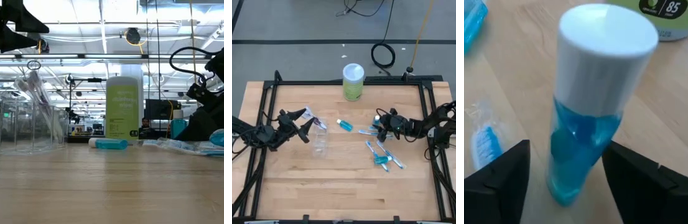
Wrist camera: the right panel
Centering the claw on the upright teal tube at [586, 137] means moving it 0 inches right and 1 inch up.
